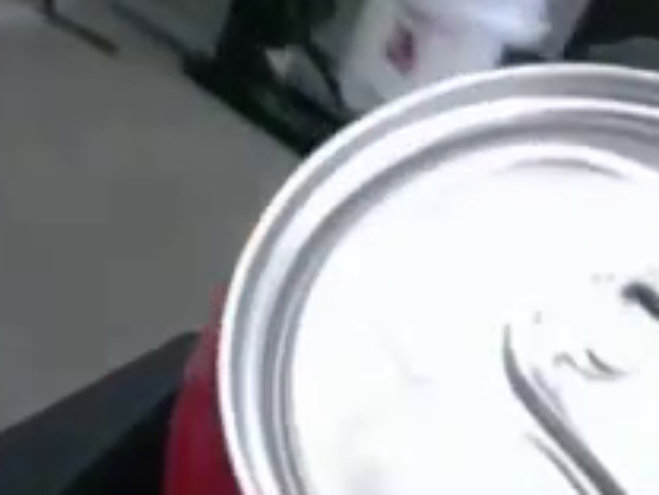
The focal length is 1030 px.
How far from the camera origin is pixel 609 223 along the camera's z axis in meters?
0.080

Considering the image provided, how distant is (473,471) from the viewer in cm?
7.1

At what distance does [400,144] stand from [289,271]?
0.045 ft

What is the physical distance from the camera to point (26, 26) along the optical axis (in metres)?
2.480

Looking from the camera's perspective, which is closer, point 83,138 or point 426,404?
point 426,404

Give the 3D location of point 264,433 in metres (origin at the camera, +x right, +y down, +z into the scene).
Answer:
(-0.004, 0.013, 0.072)

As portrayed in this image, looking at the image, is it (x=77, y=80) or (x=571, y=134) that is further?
(x=77, y=80)

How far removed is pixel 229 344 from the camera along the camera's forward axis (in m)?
0.074

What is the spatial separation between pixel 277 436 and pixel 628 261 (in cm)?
3.0

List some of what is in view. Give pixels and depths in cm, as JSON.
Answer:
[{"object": "lid", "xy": [622, 376], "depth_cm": 7.3}]

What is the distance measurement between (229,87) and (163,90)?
1.721m

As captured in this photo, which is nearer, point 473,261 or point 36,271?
point 473,261

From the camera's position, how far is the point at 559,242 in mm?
79

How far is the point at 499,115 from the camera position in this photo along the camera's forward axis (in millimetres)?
82

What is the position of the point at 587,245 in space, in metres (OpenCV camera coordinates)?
(0.020, 0.000, 0.079)

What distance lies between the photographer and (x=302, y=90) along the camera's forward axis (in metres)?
0.806

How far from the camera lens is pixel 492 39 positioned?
2.353 m
